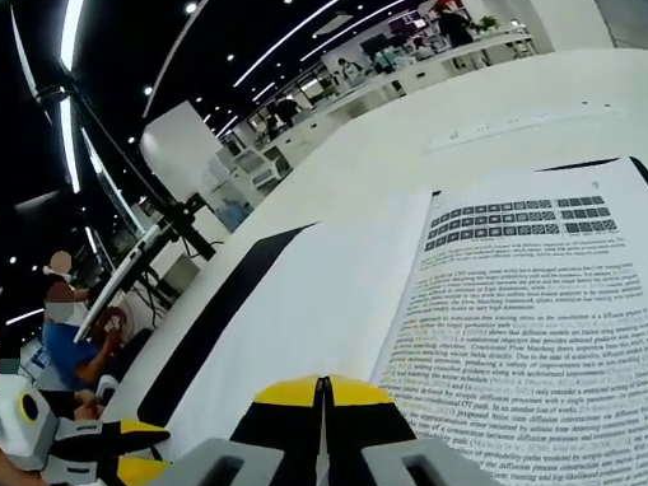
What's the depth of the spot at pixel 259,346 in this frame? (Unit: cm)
Approximately 19.4 centimetres.
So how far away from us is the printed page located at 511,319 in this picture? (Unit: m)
Approximately 0.093 metres.
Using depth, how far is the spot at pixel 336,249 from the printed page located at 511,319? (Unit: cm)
Approximately 16.5 centimetres.
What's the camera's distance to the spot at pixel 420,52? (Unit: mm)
Approximately 3064 millimetres.
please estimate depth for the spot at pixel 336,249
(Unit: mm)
Approximately 240 millimetres.
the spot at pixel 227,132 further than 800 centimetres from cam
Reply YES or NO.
NO.
